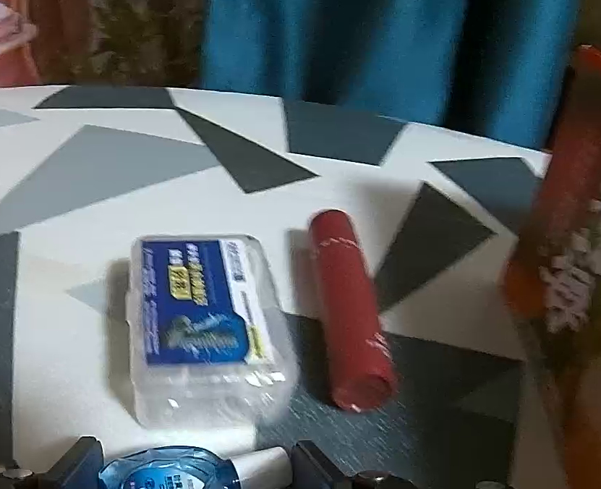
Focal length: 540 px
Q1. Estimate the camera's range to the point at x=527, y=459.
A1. 183 mm.

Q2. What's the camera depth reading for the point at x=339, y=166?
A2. 348 mm.

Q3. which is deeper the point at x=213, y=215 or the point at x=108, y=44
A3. The point at x=108, y=44.

